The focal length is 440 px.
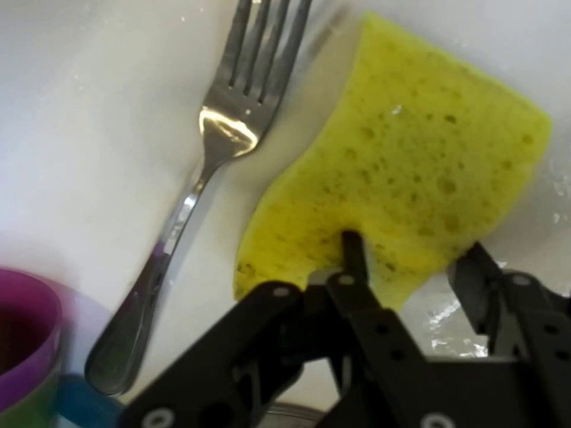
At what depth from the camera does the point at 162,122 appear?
0.586ft

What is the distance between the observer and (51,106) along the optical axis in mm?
187

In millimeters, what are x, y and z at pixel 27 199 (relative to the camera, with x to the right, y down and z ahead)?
(-112, -6, 203)

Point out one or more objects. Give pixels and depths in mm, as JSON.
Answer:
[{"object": "fork", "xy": [186, 204], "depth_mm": 187}, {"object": "yellow sponge", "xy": [436, 166], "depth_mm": 146}, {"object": "purple-rimmed cup", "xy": [8, 381], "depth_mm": 167}]

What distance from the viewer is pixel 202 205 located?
0.19 metres

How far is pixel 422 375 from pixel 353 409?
0.58 inches

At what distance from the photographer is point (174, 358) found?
0.696ft

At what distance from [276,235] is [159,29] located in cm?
8.8

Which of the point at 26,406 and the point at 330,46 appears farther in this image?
the point at 26,406

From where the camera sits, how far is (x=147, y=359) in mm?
216

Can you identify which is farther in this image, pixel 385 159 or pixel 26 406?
pixel 26 406

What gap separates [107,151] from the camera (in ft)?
0.62

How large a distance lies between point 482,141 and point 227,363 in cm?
10.7

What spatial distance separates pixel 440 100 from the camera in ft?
0.46

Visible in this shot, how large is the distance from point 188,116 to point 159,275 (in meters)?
0.07

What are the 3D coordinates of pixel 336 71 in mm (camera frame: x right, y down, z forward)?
(19, -52, 158)

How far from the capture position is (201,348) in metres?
0.10

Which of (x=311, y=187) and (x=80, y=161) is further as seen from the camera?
(x=80, y=161)
